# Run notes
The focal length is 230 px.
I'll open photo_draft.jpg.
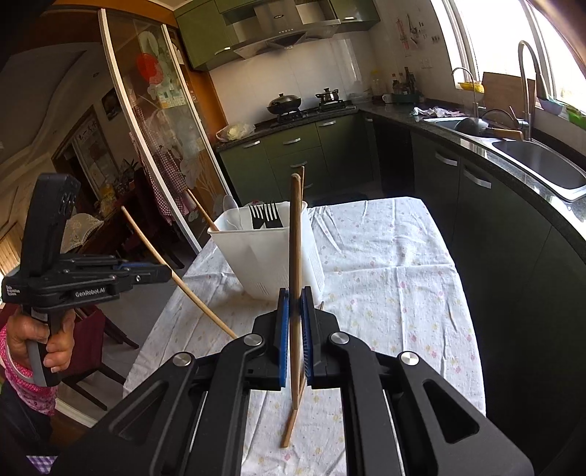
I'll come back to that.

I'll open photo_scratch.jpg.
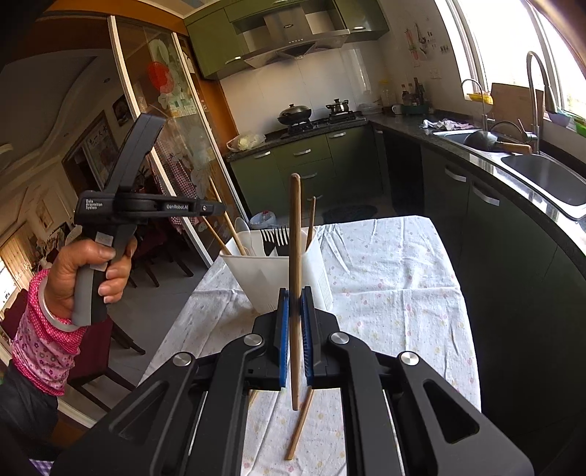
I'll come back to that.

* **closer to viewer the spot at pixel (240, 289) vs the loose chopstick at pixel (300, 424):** the loose chopstick at pixel (300, 424)
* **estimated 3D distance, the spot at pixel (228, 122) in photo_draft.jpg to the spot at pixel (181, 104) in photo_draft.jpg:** 0.83m
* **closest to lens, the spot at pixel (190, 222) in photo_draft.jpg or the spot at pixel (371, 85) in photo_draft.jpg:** the spot at pixel (190, 222) in photo_draft.jpg
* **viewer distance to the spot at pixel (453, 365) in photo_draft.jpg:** 0.20m
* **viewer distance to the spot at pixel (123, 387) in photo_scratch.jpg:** 0.99m
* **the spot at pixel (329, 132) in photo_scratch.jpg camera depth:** 1.66m
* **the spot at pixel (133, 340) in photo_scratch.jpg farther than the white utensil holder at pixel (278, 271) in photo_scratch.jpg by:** 1.13m
